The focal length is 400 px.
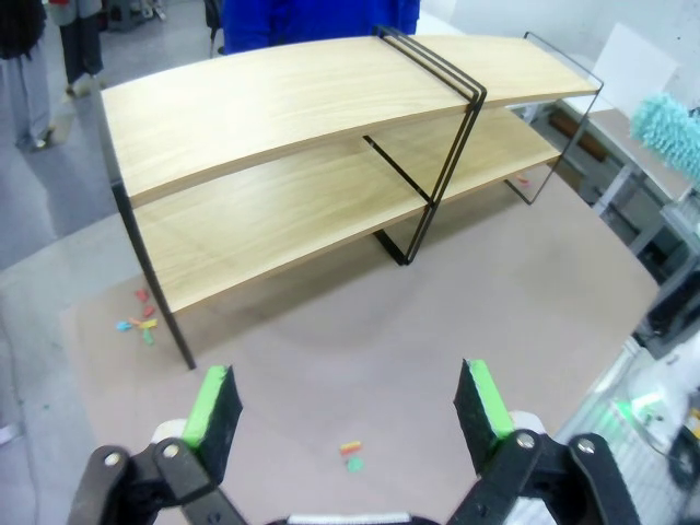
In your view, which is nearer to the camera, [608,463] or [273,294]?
[608,463]

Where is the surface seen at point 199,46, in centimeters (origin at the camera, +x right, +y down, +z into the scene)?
(-117.4, -173.6, 261.9)

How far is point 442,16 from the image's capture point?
1893 millimetres

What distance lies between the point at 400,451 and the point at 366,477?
6.3 cm

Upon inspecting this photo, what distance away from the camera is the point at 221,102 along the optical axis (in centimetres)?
36.4

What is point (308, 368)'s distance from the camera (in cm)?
57.9

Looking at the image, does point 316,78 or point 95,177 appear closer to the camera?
point 316,78

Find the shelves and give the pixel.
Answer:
(286, 164)

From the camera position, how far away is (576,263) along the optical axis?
0.805m

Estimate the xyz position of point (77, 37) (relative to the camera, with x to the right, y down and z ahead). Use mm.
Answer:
(-1688, -1428, 1735)

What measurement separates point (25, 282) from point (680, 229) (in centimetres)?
288.8

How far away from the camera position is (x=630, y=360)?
0.843 m

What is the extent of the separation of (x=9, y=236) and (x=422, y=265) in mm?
1938

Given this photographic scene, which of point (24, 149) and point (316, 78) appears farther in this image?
point (24, 149)

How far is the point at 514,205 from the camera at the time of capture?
0.879 metres

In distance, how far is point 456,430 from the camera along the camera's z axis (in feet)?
1.816

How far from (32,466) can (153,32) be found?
3375 mm

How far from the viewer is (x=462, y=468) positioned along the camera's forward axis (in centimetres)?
51.9
